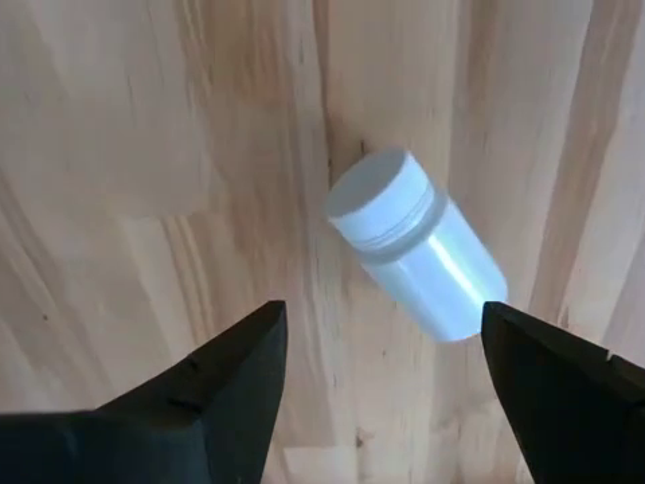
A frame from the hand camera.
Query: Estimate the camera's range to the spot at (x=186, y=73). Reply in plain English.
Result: The distance from the camera to the spot at (x=186, y=73) is 149 mm.
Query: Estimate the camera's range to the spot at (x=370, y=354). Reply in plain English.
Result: The distance from the camera to the spot at (x=370, y=354) is 226 mm.
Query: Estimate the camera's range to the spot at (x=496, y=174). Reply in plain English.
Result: The distance from the camera to the spot at (x=496, y=174) is 167 mm.
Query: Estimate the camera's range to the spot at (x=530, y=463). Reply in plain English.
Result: The distance from the camera to the spot at (x=530, y=463) is 82 mm.
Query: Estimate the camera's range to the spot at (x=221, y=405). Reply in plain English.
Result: The distance from the camera to the spot at (x=221, y=405) is 64 mm.
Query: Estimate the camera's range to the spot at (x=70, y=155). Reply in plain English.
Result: The distance from the camera to the spot at (x=70, y=155) is 167 mm.
